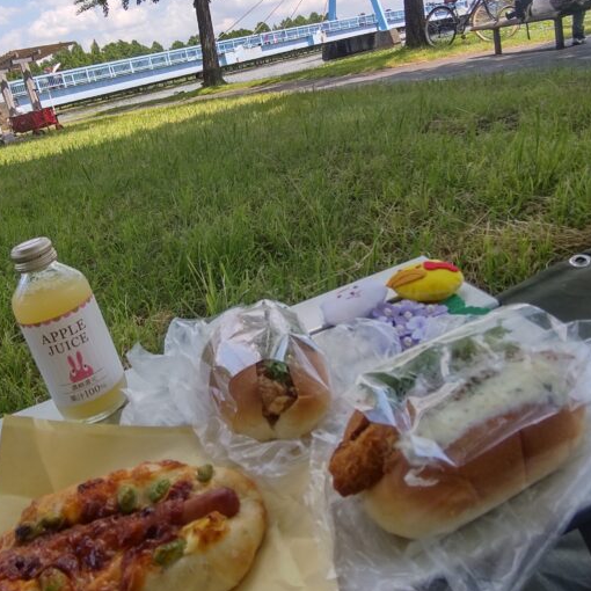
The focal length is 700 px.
distance camera the spot at (80, 449)
Answer in cm. Format: JSON

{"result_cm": 43.5}

Give an estimate of the distance between the small filled bread roll at pixel (458, 431) and the apple juice bottle at pixel (66, 333). Answer in cm. Format: JSON

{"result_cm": 25.4}

Can you estimate how far the hot dog bun at pixel (107, 561) is from the spot at (80, 449) in cm? Format: JSON

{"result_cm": 9.6}

Quick sanity check: the hot dog bun at pixel (107, 561) more than 20 centimetres out from the camera? Format: JSON

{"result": true}

what is distance of the small filled bread roll at pixel (458, 431) to the camera
Answer in cm. Format: JSON

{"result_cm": 33.4}

How far is the spot at (49, 297) from the spot at (234, 562) in cm? Format: JSON

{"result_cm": 21.2}

Which is the far one, the spot at (234, 562) or the spot at (49, 297)? Format: JSON

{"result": "spot at (49, 297)"}

Find the distance between the apple juice bottle at pixel (66, 333) and the camera. Answer in cm. Format: JSON

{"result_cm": 45.7}

